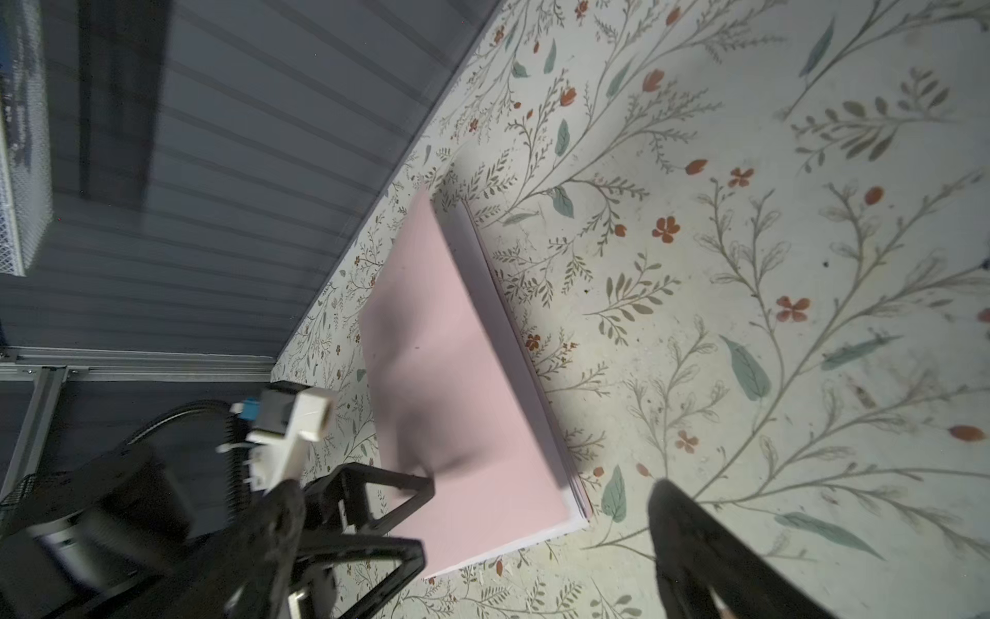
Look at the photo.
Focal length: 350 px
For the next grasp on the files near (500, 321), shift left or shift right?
right
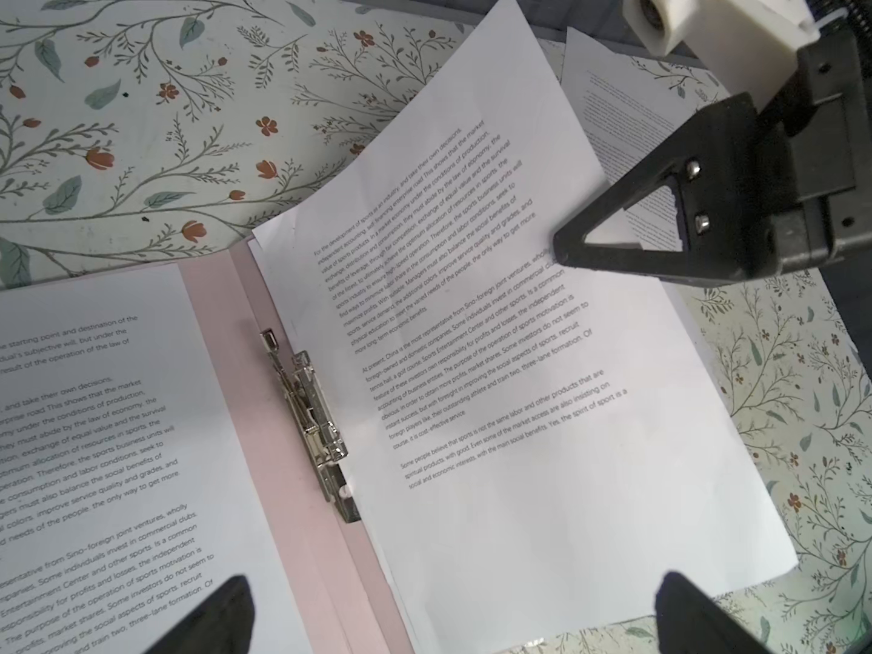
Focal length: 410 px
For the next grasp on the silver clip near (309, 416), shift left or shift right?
left
